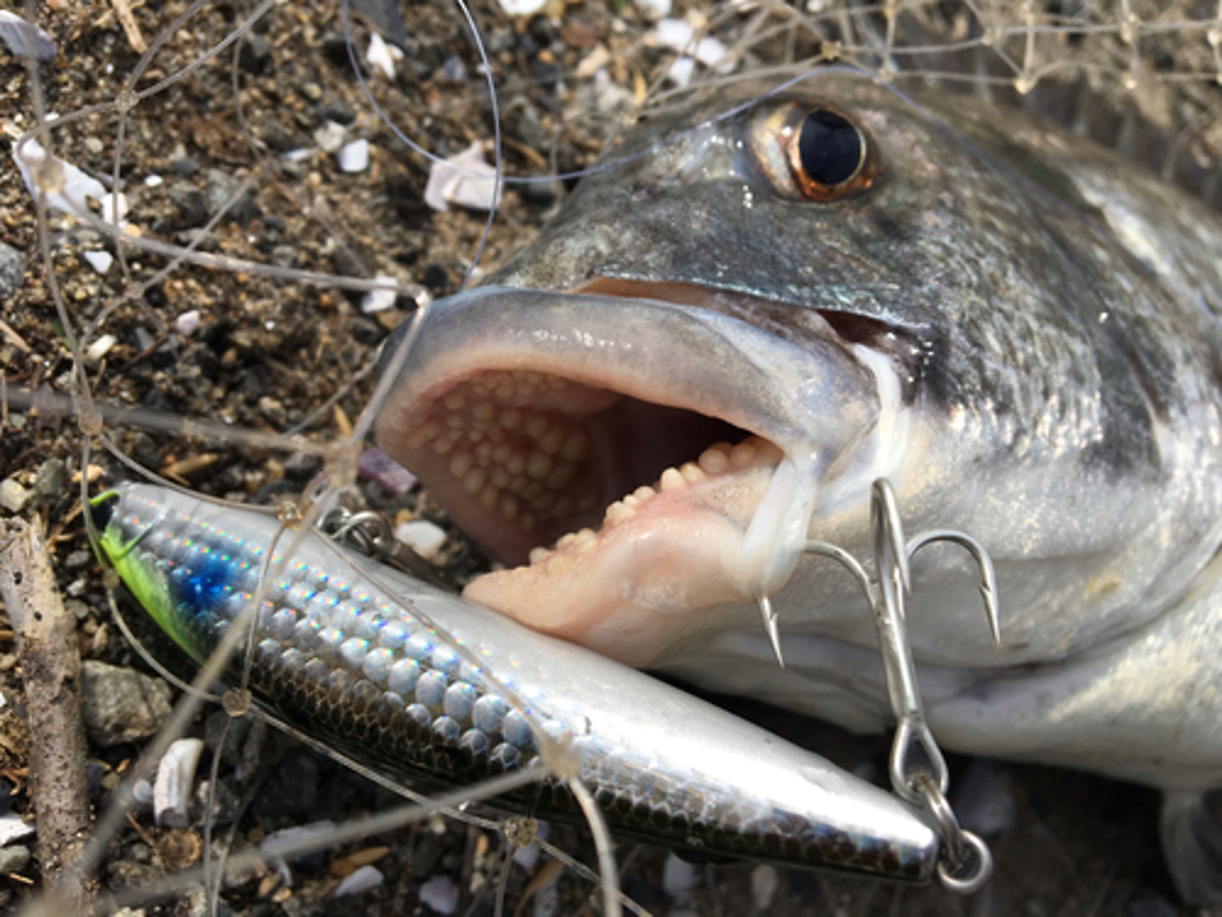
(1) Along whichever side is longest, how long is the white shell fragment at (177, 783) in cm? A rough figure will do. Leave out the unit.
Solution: 1
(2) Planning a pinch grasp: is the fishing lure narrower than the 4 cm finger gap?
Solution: Yes.
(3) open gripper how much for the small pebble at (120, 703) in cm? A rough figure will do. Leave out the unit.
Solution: 1
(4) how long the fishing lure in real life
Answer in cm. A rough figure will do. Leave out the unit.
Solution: 10
